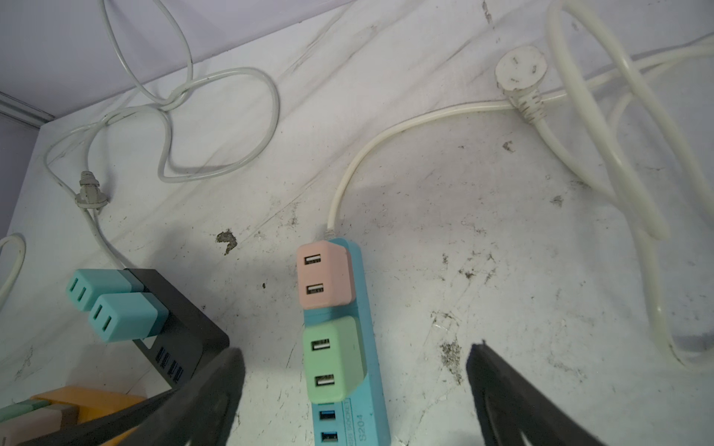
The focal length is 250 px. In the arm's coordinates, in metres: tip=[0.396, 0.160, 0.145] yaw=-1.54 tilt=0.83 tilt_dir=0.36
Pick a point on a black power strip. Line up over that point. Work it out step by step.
Black power strip: pixel (189, 341)
Going straight down, the gripper lands at: (401, 325)
Gap right in the image ≈ -0.197 m
Gap up in the image ≈ -0.014 m
Image right, in the arm's axes = (cos(yaw), sin(yaw)) = (cos(-1.54), sin(-1.54)) = (0.031, -1.000)
Image up, in the arm's axes = (-sin(yaw), cos(yaw)) = (1.000, 0.031)
Move = gap right × image right + gap up × image up = -0.197 × (0.031, -1.000) + (-0.014) × (1.000, 0.031) = (-0.020, 0.197) m
Target = tip + move = (0.396, 0.160) + (-0.020, 0.197) = (0.376, 0.357) m
Distance to move = √((-0.020)² + 0.197²) = 0.198 m
Lined up before moving (within 0.02 m)? 0.198 ≥ 0.02, so no
